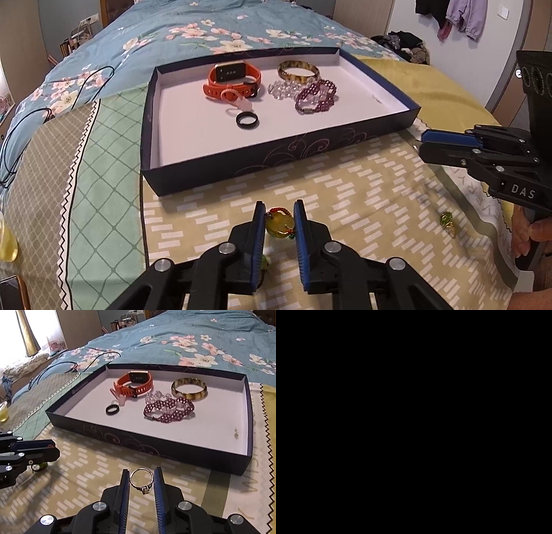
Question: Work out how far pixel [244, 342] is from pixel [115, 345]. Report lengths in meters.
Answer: 0.829 m

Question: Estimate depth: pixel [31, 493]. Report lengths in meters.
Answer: 0.174 m

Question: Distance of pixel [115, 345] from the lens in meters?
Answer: 1.075 m

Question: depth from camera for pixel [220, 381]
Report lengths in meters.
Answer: 0.274 m

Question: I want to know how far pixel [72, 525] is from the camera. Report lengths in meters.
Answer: 0.067 m

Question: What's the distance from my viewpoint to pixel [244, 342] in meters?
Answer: 0.794 m

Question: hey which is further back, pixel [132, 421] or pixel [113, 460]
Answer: pixel [132, 421]

